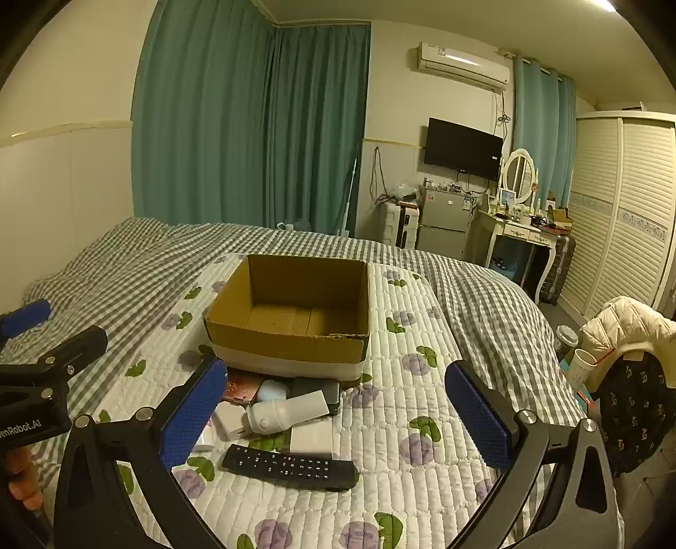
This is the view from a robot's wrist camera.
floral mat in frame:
yes
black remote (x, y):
(292,467)
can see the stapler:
no
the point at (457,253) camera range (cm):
202
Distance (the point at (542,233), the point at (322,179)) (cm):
208
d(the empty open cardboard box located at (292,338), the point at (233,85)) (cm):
200
